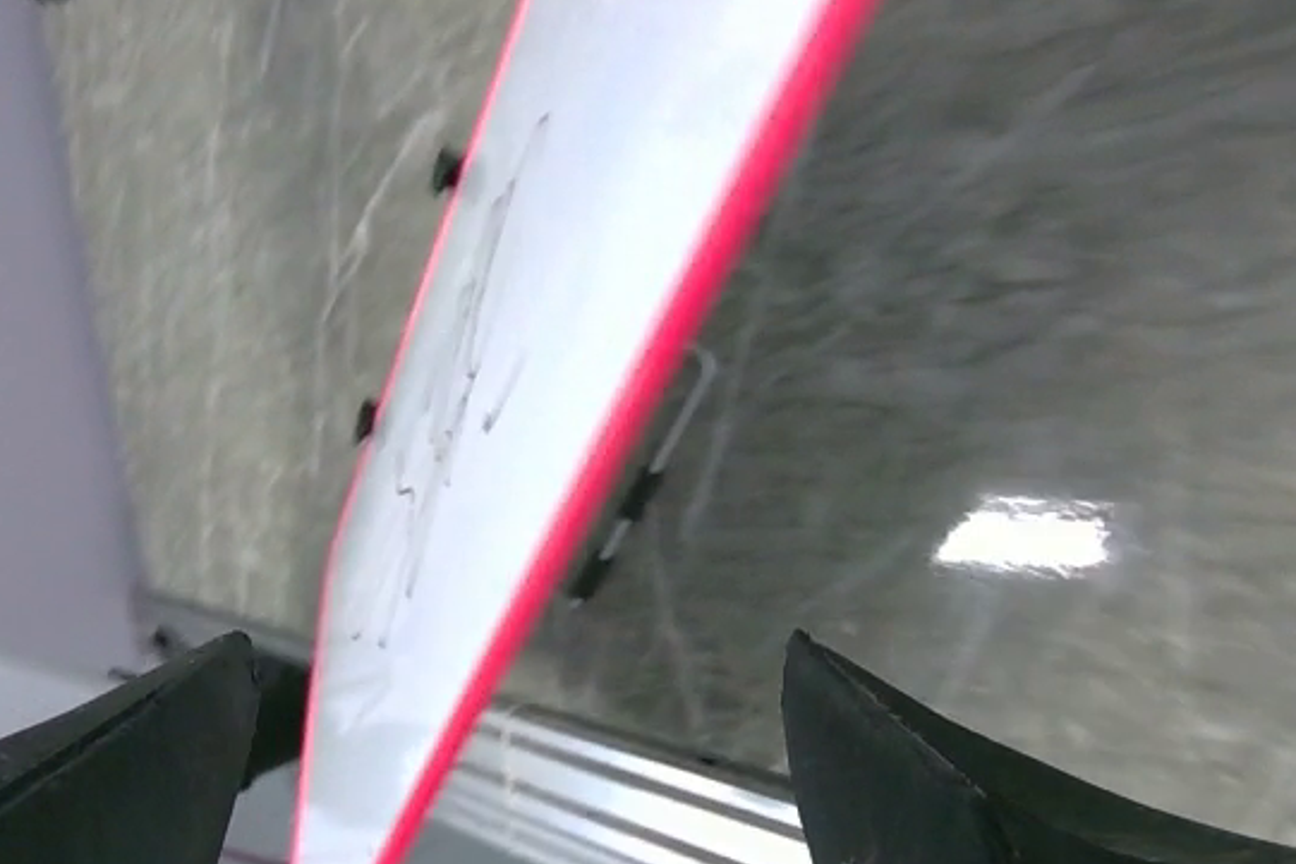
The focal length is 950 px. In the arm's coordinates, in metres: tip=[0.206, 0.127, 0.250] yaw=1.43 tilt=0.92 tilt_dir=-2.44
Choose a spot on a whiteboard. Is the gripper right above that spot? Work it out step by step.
Whiteboard: at (655, 96)
Where the gripper would land: (1045, 432)
Error right in the image ≈ -0.038 m
Error up in the image ≈ 0.091 m
Image right, in the arm's axes = (cos(yaw), sin(yaw)) = (cos(1.43), sin(1.43)) = (0.140, 0.990)
Image up, in the arm's axes = (-sin(yaw), cos(yaw)) = (-0.990, 0.140)
Move = error right × image right + error up × image up = -0.038 × (0.140, 0.990) + 0.091 × (-0.990, 0.140) = (-0.095, -0.025) m
Target = tip + move = (0.206, 0.127) + (-0.095, -0.025) = (0.111, 0.102) m
Distance to move = √((-0.095)² + (-0.025)²) = 0.098 m
Lined up (within 0.02 m)? 0.098 ≥ 0.02, so no
